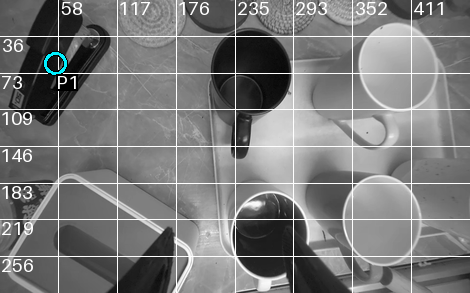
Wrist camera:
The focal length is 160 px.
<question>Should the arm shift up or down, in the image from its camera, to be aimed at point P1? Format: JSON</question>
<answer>{"value": "up"}</answer>
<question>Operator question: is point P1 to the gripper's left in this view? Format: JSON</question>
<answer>{"value": true}</answer>
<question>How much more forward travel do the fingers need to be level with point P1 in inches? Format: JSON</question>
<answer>{"value_in": 6.9}</answer>
